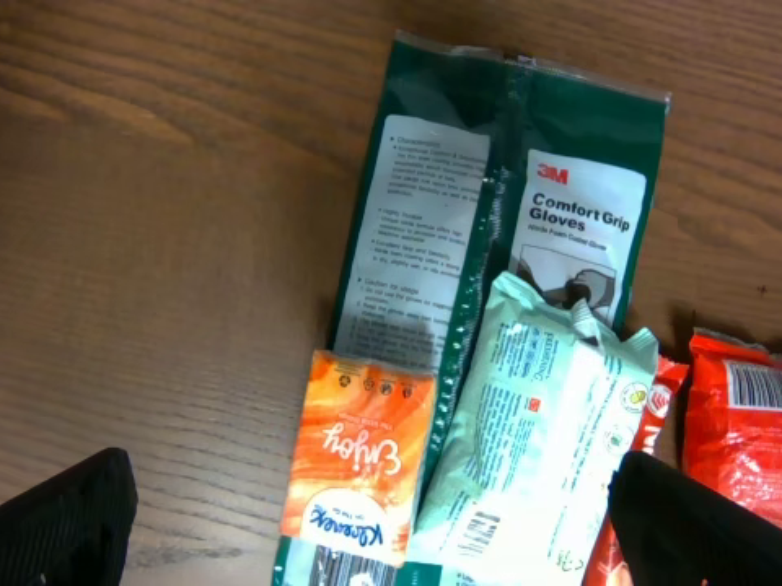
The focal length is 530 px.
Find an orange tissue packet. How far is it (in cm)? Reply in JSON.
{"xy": [355, 474], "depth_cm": 20.3}
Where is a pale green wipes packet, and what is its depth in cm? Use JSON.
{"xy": [557, 381], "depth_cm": 21.5}
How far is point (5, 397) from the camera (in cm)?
24.1
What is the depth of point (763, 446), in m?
0.219
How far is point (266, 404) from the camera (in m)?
0.246
